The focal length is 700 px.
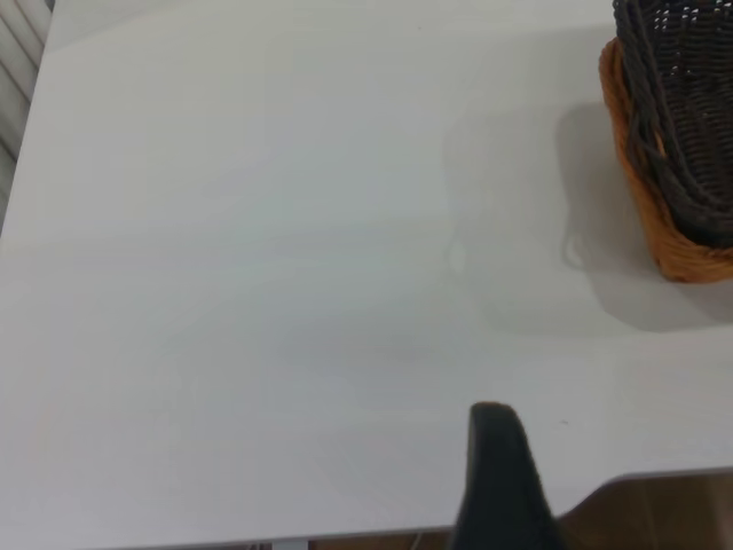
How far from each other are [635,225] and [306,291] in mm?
264

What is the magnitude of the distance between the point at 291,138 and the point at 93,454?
0.300 metres

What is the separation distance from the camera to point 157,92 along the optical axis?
641 millimetres

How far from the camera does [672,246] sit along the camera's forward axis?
45.2 centimetres

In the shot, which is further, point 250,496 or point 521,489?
point 250,496

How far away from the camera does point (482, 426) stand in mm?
115

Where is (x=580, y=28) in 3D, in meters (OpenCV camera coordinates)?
(0.190, -0.237, 0.656)

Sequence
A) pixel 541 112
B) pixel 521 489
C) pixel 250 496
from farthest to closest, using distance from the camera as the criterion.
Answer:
pixel 541 112
pixel 250 496
pixel 521 489

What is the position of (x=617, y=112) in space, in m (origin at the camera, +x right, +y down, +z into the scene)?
(0.170, -0.119, 0.494)

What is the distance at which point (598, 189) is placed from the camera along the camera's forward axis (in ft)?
1.882

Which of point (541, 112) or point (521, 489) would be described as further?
point (541, 112)

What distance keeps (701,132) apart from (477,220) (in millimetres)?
183

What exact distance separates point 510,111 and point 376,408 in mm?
291

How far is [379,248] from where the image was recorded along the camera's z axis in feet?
1.830

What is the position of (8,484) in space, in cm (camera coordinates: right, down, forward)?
(-25.0, 13.7, 48.4)

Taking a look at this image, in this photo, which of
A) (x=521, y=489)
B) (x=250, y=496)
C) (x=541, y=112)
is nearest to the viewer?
(x=521, y=489)

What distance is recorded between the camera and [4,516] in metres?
0.473

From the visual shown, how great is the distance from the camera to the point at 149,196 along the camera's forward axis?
589 millimetres

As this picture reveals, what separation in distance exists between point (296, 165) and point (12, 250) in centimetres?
23.8

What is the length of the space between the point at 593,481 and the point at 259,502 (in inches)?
8.75

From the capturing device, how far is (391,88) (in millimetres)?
633

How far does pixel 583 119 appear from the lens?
60.7cm
